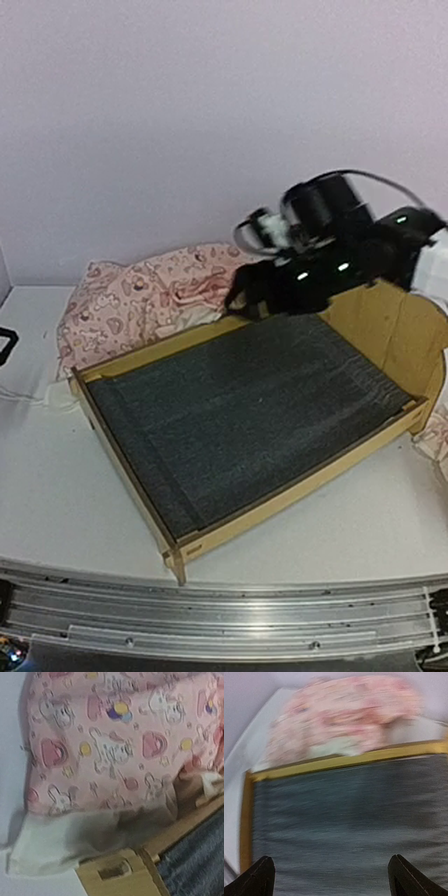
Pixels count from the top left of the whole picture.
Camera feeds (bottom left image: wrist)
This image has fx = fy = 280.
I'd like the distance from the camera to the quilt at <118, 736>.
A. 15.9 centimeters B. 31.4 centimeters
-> B. 31.4 centimeters
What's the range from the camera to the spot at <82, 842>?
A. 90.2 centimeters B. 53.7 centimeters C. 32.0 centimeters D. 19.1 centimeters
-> C. 32.0 centimeters
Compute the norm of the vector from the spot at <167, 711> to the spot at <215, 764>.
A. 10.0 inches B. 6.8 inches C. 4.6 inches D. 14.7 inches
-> C. 4.6 inches
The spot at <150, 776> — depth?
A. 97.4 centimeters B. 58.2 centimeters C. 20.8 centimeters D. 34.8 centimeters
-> D. 34.8 centimeters
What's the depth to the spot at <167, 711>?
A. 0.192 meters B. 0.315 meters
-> B. 0.315 meters
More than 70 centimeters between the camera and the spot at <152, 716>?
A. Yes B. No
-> B. No
